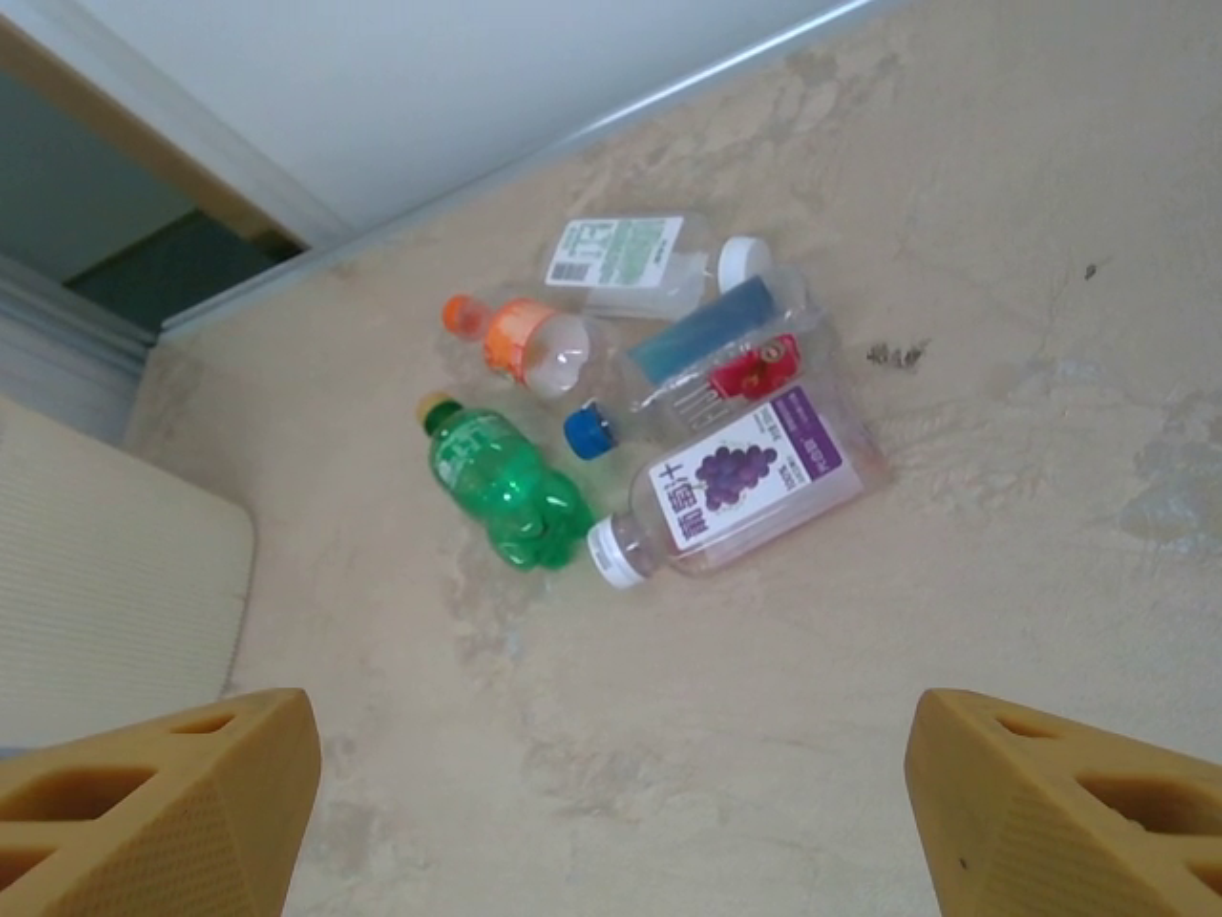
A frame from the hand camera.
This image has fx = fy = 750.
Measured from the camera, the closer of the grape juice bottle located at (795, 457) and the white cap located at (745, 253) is the grape juice bottle.
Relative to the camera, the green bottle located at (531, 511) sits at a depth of 43.0 cm.
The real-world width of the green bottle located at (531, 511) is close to 5.8 cm.
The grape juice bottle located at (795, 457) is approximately 6.4 cm in width.
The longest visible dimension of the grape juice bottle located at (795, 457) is 15.5 cm.
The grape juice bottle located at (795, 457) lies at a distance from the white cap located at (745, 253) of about 13.6 cm.
